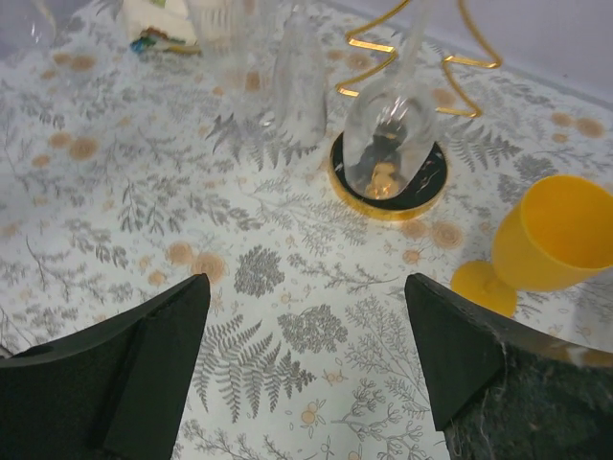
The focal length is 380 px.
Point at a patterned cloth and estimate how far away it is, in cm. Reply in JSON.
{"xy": [132, 194], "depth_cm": 47.9}
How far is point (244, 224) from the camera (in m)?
0.461
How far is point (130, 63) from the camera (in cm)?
59.4
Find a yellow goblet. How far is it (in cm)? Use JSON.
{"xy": [569, 240], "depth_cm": 31.8}
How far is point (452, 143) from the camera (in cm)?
52.7
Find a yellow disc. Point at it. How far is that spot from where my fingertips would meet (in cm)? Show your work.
Where the fingertips would meet: at (308, 281), depth ≈ 14.9 cm
Yellow disc: at (475, 282), depth ≈ 43.0 cm
Forward = object depth - fingertip depth = 43.0 - 14.9 = 28.1 cm
Right of the fingertips ≈ 19.1 cm
Down from the fingertips ≈ 3.7 cm
Straight-line distance = √(forward² + right² + down²) = √(28.1² + 19.1² + 3.7²) = 34.2 cm
